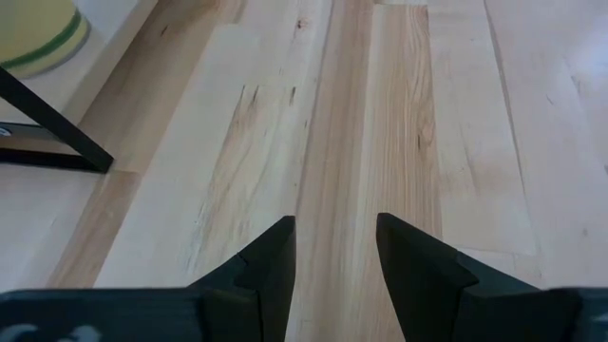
- What is the distance that the fingertips are from the black bar @ (57, 128), in inches? Use a full sentence.
- The gap between the jaw tips and the black bar @ (57, 128) is about 6.1 inches.
